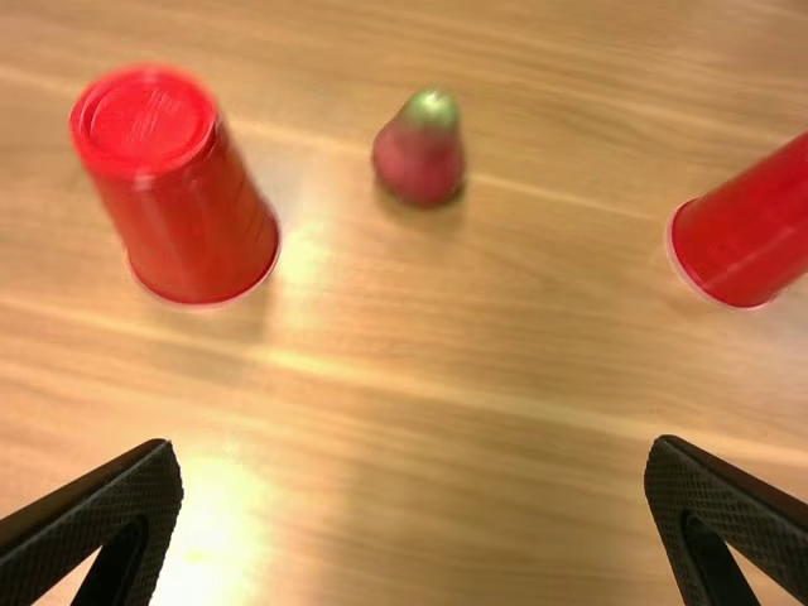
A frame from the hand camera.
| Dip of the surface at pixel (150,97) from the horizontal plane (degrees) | 5 |
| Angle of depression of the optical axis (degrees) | 67 |
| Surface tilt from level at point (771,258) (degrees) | 82 |
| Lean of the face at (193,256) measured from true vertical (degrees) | 7 |
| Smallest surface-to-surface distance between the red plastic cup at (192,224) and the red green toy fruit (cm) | 7.2 |
